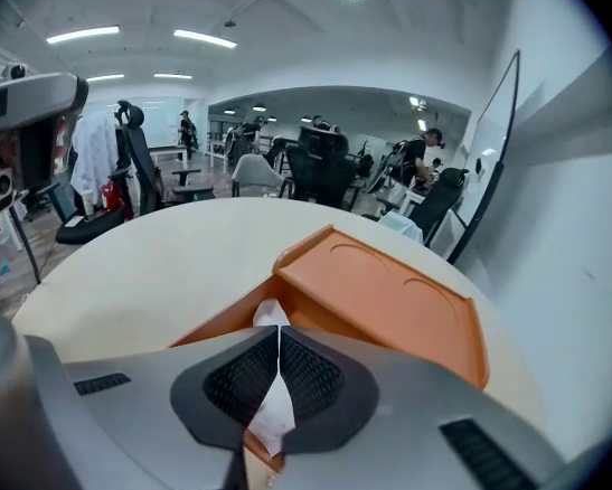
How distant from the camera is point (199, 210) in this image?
384 mm

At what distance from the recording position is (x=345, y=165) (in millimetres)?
978

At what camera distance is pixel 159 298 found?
0.18 meters

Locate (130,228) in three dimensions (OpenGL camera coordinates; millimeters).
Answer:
(-391, 35, -261)

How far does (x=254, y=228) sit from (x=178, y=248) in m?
0.17

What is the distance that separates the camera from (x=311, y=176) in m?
1.13

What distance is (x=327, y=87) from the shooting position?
2.47 m

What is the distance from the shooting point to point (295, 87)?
2764mm

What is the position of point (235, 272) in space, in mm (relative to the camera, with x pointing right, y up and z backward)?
(-117, -47, -265)

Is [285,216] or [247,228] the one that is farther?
[285,216]

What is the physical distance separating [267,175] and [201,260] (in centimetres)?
138.8

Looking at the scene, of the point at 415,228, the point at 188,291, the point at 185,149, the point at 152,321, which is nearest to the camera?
the point at 152,321

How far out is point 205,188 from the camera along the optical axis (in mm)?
838

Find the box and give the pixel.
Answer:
[375, 286]

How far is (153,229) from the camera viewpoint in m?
0.28

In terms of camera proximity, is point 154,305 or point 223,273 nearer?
point 154,305

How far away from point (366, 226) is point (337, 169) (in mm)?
630

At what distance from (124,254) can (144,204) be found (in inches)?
36.89
